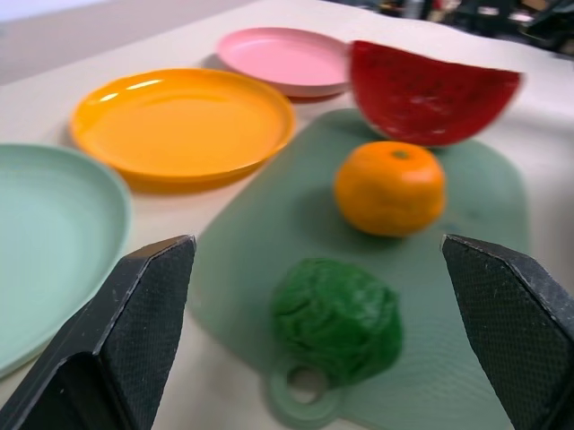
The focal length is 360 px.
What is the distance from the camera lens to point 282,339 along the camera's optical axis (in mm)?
161

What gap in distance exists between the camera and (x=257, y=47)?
0.498 metres

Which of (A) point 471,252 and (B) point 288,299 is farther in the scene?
(B) point 288,299

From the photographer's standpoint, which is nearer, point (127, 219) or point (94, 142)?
point (127, 219)

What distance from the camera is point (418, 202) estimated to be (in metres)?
0.215

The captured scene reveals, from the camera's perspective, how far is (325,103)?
1.328 feet

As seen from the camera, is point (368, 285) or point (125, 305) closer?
point (125, 305)

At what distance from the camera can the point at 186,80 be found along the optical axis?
387 mm

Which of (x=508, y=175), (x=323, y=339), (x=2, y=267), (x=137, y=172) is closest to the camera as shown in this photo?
(x=323, y=339)

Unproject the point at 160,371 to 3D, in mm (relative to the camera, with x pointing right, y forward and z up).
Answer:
(-27, 74, -33)

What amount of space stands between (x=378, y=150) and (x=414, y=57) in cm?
14.2

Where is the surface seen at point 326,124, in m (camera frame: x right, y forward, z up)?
(0.040, 0.364, 0.096)

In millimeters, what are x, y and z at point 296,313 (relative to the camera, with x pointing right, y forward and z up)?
(4, 155, -42)

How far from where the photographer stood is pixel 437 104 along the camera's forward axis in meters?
0.320

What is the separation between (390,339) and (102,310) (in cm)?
12.4

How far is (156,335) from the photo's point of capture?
0.239ft

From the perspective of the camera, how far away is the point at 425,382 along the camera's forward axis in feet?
0.575

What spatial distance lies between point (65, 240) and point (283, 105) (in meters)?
0.233

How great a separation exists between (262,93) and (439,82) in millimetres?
175

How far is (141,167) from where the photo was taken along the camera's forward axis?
0.280 meters

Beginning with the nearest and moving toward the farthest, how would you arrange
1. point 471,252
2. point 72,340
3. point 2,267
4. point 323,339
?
point 72,340, point 471,252, point 323,339, point 2,267

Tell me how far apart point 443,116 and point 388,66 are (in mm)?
67

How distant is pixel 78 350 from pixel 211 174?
0.218 metres
